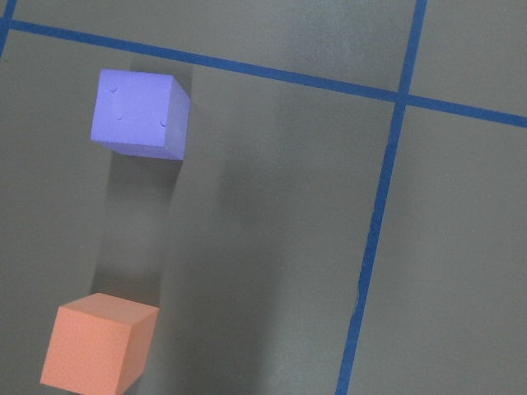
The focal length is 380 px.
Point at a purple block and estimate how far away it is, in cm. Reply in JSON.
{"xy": [142, 107], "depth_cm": 31.0}
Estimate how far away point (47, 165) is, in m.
0.372
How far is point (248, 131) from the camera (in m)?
0.365
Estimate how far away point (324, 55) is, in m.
0.366
